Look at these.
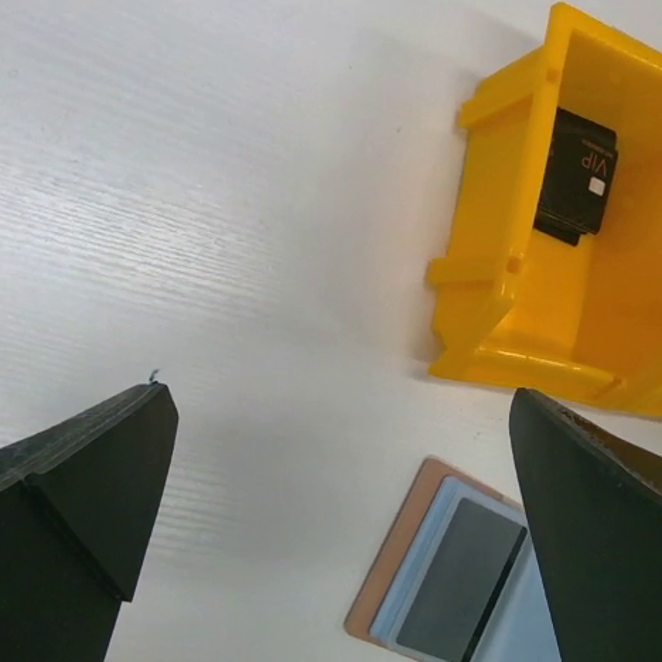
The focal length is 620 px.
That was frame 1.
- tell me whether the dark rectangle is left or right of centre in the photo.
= right
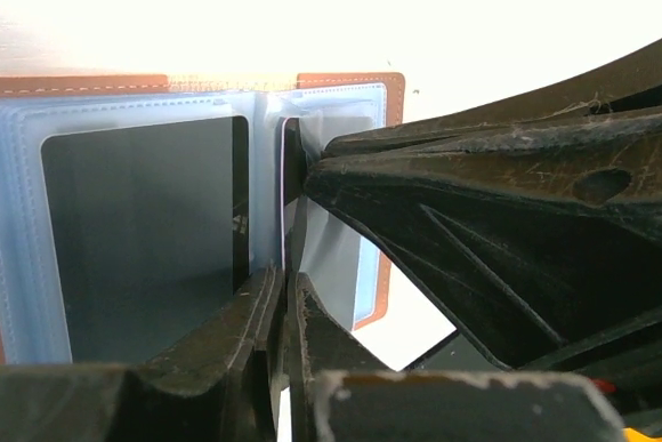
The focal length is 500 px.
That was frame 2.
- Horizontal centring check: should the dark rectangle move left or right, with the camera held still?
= right
